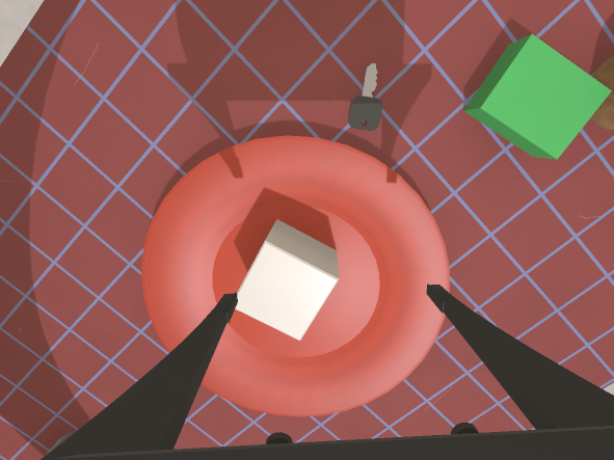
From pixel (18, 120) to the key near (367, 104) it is 0.247 m.
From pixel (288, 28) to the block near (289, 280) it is 0.161 m.
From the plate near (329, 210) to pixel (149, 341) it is 0.194 m.
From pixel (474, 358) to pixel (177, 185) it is 0.273 m.
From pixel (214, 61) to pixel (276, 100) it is 0.048 m.
